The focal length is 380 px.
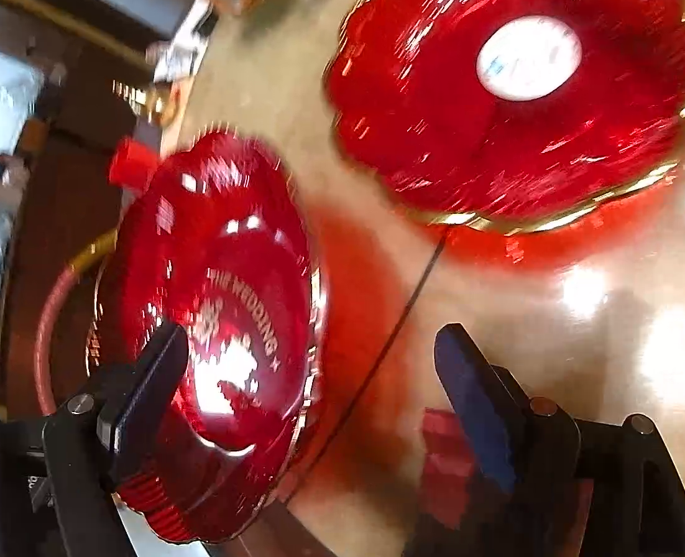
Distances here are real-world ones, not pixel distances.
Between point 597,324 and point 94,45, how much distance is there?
1547mm

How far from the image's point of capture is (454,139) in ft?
0.452

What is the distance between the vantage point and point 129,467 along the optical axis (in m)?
0.070

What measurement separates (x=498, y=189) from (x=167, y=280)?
18.9 cm

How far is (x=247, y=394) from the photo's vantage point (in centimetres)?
17.4

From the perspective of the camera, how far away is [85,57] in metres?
0.939

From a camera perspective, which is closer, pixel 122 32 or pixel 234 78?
pixel 234 78

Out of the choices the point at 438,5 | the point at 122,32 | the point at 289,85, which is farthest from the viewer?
the point at 122,32

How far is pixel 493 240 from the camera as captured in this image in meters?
0.152

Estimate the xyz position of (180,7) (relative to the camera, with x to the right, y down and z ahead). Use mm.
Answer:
(-706, -1191, 1273)

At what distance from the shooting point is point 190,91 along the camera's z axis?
1.180 feet

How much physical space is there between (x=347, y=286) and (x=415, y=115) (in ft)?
0.288

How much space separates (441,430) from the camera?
0.428ft

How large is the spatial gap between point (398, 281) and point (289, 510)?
137 millimetres

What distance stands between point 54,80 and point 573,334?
4.623ft

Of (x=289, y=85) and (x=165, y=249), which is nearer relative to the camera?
(x=165, y=249)

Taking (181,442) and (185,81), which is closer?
(181,442)

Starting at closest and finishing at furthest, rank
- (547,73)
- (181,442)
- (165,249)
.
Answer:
(547,73)
(181,442)
(165,249)

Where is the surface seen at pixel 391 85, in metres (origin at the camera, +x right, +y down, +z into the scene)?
(0.022, -0.081, 0.147)

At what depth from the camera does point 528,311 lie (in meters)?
0.138

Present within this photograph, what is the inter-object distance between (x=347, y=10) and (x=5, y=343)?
3.323ft

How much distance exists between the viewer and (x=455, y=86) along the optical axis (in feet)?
0.458

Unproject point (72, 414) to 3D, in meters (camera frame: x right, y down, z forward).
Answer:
(-0.059, 0.033, 0.067)
